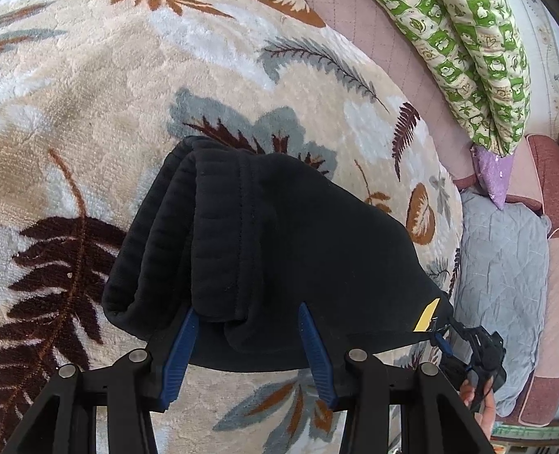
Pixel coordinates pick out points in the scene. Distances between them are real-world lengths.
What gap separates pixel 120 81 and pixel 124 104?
17mm

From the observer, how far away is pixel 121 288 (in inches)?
3.78

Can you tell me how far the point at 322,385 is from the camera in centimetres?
7.3

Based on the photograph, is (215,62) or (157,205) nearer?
(157,205)

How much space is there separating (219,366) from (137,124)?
0.150m

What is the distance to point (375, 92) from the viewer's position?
333 millimetres

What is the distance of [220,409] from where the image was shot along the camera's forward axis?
0.132 m

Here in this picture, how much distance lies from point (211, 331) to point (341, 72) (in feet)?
1.032

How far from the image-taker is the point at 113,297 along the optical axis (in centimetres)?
9.4

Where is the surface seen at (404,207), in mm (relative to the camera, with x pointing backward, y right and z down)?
(-330, 181, -30)

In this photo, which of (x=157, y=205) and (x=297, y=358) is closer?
(x=157, y=205)

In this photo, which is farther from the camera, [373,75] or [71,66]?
[373,75]

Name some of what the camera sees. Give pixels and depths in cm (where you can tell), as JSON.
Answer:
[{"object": "green patterned quilt roll", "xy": [473, 50]}, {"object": "grey quilt", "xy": [503, 275]}, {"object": "leaf-patterned blanket", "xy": [76, 107], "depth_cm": 9.1}, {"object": "black pants", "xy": [269, 234]}, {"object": "pink mattress", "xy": [379, 41]}]

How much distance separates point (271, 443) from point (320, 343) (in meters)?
0.154

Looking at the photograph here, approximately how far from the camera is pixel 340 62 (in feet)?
0.910

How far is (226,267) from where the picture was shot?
0.105m

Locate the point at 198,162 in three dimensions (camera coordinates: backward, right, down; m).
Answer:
(-0.108, -0.036, -0.030)

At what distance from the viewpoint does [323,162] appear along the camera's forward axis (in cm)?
21.8
